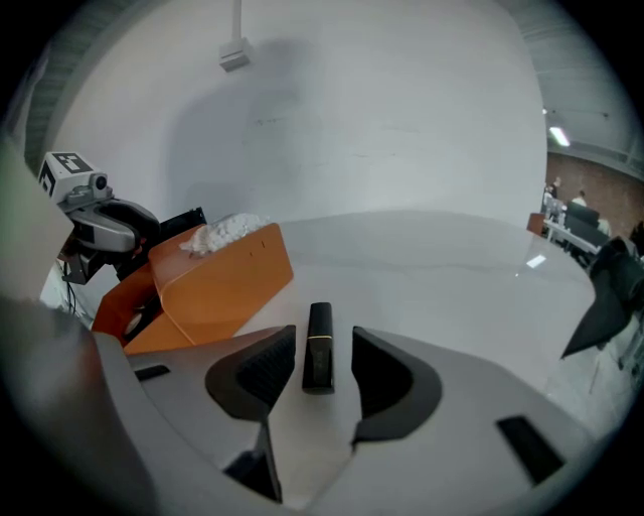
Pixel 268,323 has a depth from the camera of 15 cm.
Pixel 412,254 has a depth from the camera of 23 cm.
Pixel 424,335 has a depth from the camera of 11 cm.
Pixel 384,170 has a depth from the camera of 42 cm.
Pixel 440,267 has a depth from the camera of 19 cm.
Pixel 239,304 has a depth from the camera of 14 cm.
